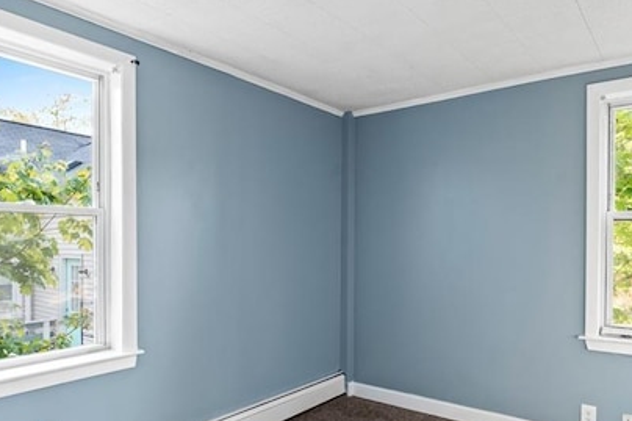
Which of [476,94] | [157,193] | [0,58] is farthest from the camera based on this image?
[476,94]

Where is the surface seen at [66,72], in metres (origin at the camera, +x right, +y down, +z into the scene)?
(-1.26, -0.69, 2.56)

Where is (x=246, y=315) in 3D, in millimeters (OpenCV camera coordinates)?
(-471, 719, 3278)

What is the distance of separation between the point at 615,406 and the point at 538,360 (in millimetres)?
497

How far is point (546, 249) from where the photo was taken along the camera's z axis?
318cm

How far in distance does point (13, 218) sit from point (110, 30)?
1.07 meters

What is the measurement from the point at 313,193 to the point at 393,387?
1700mm

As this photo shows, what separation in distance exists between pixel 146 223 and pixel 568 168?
8.59 feet

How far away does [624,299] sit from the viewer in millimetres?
2938

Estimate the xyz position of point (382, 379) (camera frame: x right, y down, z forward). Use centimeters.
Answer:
(55, 140, 391)

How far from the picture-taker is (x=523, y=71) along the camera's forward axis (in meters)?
3.20

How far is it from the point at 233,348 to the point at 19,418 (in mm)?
1289

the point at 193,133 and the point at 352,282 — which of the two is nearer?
the point at 193,133

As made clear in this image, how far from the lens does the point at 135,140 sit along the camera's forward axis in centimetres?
268

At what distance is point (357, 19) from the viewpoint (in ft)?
8.18

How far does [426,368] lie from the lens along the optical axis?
3670mm

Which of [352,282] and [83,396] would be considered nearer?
[83,396]

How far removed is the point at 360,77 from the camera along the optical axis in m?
3.36

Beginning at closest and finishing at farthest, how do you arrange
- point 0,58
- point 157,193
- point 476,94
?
point 0,58, point 157,193, point 476,94

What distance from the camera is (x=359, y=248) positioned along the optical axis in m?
4.14

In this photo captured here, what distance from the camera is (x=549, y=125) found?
126 inches

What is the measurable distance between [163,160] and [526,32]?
208 centimetres

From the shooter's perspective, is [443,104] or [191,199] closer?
[191,199]
